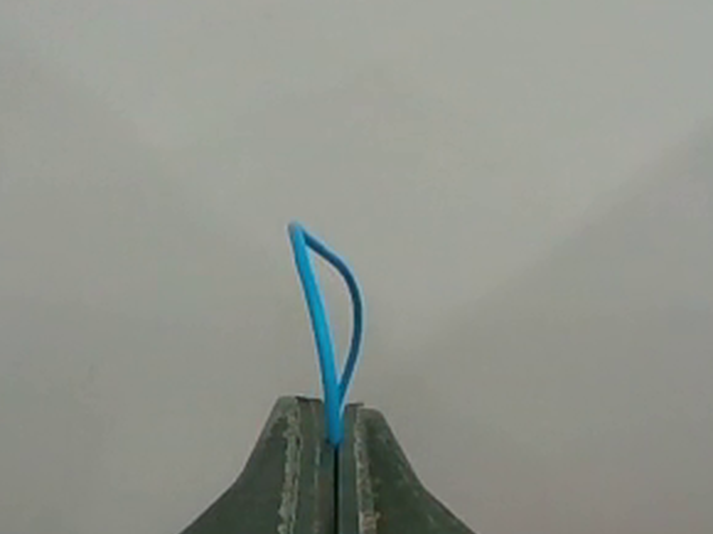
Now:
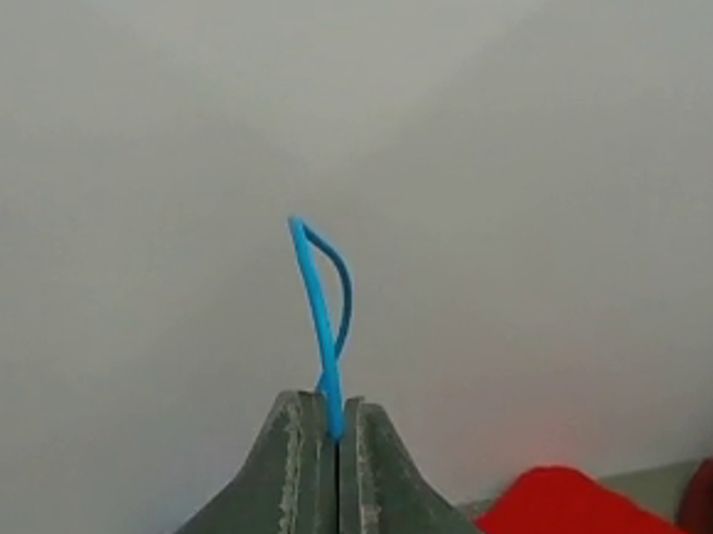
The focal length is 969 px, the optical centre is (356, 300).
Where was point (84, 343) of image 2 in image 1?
[155, 495]
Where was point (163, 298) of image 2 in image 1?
[233, 458]
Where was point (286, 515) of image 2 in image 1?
on the gripper
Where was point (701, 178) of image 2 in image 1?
out of view
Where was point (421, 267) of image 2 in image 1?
[483, 442]
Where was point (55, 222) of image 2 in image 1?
[139, 382]
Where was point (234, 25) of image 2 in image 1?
[320, 212]
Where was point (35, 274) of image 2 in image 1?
[116, 428]
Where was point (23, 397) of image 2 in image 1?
out of view
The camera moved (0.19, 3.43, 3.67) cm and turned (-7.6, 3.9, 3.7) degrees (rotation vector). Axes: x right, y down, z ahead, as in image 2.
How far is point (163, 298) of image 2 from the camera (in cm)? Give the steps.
Match in image 1: (233, 458)
Lens distortion: small
Corrected for the turn = (233, 458) rotated by (7.6, -3.9, -3.7) degrees = (174, 339)
Shift in y = 339 - 298 = 41 px
Pixels from centre = 339 - 300 = 39 px
Depth = (focal length * move down - pixels from centre * move ahead) / shift = (969 * 3.43 - 39 * 3.67) / 41 = (3323.67 - 143.13) / 41 = 3180.54 / 41 = 77.6 cm
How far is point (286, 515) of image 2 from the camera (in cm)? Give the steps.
Match in image 1: it moves with the camera, so can't triangulate
Depth ≈ 9.3 cm
